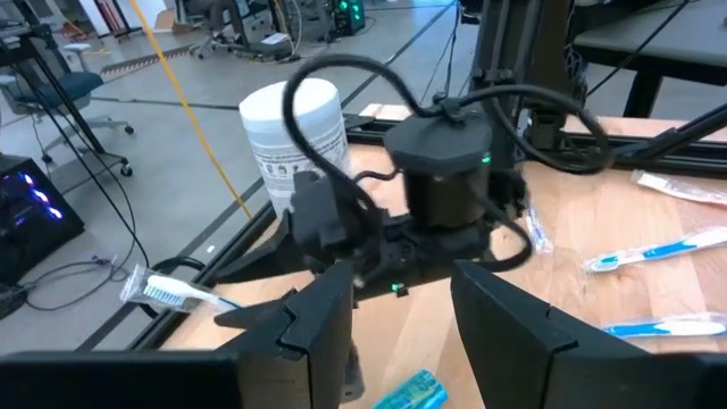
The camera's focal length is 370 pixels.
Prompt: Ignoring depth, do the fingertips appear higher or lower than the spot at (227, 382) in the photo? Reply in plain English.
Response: In the photo, the fingertips appear higher than the spot at (227, 382).

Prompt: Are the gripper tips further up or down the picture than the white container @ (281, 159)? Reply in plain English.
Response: In the picture, the gripper tips appear further down.

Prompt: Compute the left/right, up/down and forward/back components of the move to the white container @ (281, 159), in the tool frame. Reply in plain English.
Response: It's 9.9cm to the left, 2.7cm down and 27.7cm forward.

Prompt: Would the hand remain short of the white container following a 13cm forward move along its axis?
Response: Yes

